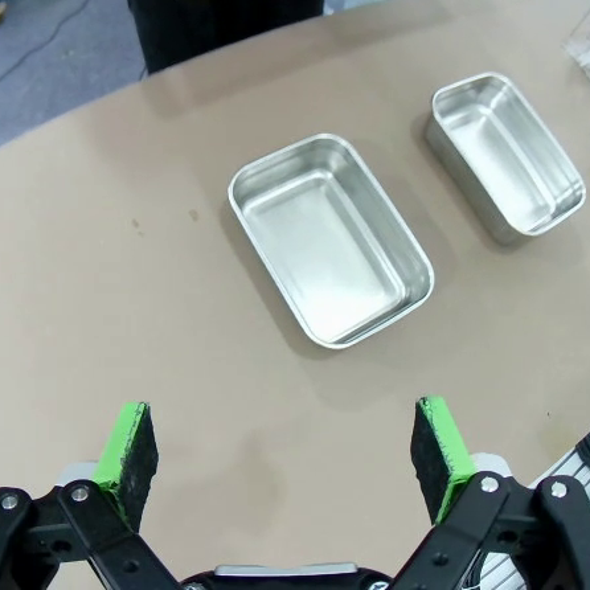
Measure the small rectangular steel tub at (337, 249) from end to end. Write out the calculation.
True size ≈ 19.0 cm
Endpoints: (279, 151), (385, 325)
Size in the image = sqrt((385 - 279)^2 + (325 - 151)^2) = 204 px
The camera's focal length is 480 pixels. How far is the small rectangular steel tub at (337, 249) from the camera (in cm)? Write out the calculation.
Depth = focal length * true size / size in the image = 480 * 19.0 / 204 = 44.7 cm
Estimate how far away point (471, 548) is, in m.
0.07
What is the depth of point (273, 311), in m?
0.44
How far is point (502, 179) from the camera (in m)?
0.49
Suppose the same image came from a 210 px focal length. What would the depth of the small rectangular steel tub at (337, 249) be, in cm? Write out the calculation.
Depth = focal length * true size / size in the image = 210 * 19.0 / 204 = 19.6 cm
